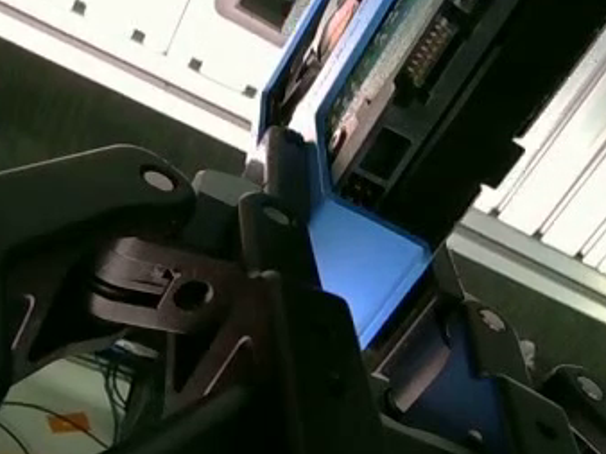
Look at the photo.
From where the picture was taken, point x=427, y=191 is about 13.5cm away.
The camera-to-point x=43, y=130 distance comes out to 136.0cm.
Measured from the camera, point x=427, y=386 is 12.3cm away.
